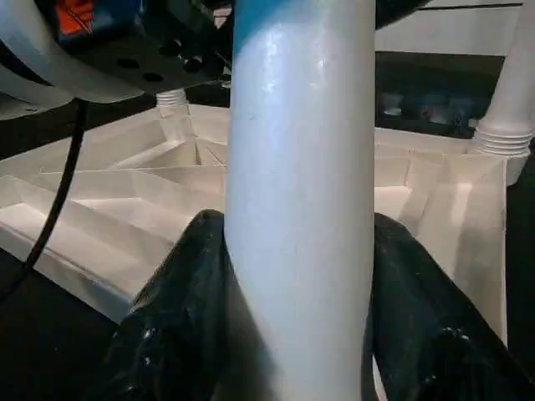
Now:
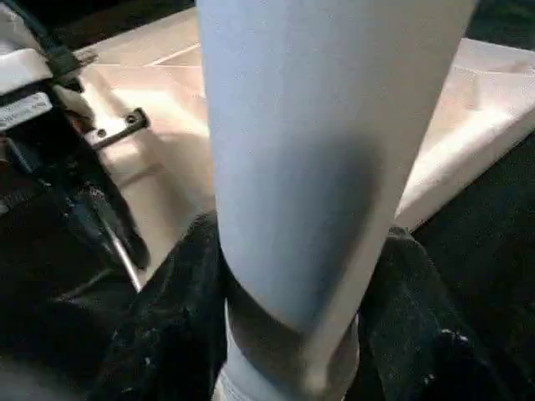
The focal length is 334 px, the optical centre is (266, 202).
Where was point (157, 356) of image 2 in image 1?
on the gripper
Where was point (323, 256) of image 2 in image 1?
moved
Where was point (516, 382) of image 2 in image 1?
on the gripper
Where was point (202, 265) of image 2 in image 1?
on the gripper
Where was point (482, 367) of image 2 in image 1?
on the gripper
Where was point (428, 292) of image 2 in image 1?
on the gripper
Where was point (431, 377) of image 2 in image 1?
on the gripper
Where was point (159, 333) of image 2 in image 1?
on the gripper
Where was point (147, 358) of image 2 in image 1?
on the gripper
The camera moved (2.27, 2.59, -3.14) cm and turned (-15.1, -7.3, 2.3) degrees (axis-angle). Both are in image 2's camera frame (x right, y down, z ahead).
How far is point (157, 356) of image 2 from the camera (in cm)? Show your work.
In image 1: it moves with the camera, so can't triangulate
Depth by eye ≈ 5.1 cm
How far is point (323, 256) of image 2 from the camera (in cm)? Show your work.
In image 1: it moved, so can't triangulate
Depth by eye ≈ 6.0 cm
